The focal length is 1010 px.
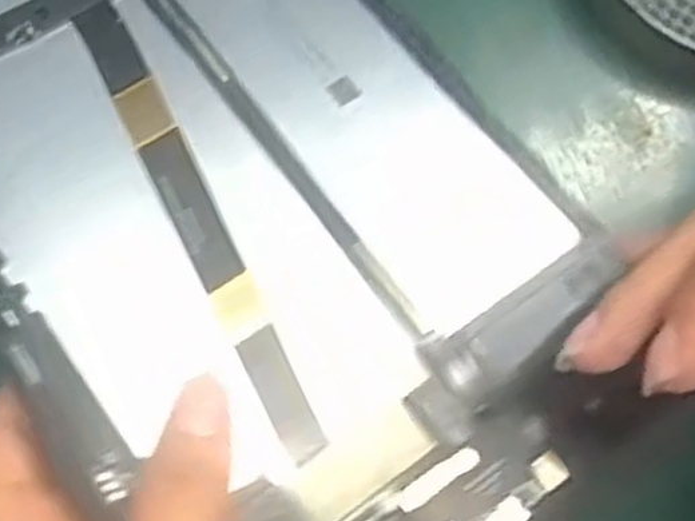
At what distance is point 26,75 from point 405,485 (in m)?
0.151

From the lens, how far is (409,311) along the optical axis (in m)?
0.263

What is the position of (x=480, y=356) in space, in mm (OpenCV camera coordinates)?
(32, 24, 259)

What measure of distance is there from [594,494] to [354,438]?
0.345 ft

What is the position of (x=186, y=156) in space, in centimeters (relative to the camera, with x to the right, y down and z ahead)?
(-4.5, -2.8, 27.2)

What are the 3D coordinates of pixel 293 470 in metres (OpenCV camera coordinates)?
(-0.014, 0.050, 0.242)

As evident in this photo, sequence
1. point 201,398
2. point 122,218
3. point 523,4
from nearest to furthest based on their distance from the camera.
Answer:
point 201,398
point 122,218
point 523,4

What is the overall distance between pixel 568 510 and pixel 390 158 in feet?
0.403

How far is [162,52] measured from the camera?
283 millimetres

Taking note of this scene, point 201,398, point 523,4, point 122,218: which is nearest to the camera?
point 201,398

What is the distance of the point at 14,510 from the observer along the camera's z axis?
0.226 m

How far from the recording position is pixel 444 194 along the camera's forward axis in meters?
0.283

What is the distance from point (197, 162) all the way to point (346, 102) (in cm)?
4.8

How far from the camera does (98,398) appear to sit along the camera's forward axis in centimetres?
23.9

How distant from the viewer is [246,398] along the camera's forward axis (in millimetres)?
248

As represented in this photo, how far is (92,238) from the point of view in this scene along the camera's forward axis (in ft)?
0.843

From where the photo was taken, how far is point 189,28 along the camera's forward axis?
28.8cm

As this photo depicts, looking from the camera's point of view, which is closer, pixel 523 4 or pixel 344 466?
pixel 344 466

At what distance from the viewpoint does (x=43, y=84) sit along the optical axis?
274mm

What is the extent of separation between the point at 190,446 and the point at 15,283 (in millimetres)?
63

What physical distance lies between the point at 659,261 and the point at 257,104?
0.375ft

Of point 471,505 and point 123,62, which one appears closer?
point 471,505

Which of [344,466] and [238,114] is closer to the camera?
[344,466]
